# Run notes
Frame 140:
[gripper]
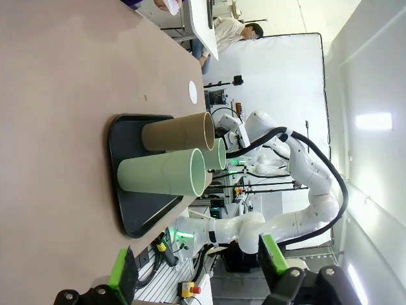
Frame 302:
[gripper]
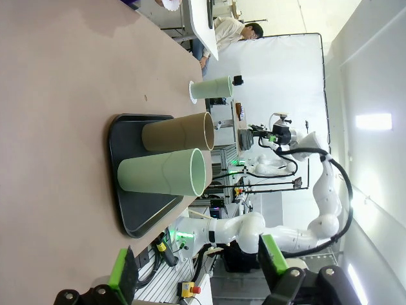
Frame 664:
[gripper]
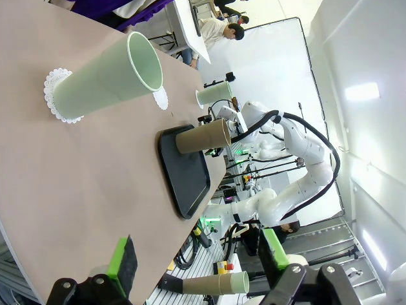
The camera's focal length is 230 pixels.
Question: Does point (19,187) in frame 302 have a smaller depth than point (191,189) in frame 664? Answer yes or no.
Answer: Yes.

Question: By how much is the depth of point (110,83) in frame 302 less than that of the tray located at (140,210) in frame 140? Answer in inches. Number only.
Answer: 3.3

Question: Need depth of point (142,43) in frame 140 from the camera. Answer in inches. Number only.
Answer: 22.4

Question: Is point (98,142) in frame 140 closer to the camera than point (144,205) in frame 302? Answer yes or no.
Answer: Yes.

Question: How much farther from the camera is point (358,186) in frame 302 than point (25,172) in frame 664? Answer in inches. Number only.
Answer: 110.8

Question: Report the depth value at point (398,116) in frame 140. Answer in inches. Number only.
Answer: 79.1

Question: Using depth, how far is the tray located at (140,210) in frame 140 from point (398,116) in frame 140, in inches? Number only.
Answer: 113.8

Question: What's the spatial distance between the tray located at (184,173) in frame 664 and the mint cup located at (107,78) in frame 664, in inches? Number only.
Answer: 21.3

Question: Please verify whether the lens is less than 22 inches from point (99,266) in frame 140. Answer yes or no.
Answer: Yes.

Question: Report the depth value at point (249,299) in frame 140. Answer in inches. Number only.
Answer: 104.7

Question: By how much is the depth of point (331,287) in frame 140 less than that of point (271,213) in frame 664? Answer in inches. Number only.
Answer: 37.0

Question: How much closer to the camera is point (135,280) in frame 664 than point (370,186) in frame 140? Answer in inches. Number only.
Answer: 92.1

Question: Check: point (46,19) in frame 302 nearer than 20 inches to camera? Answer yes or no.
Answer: Yes.

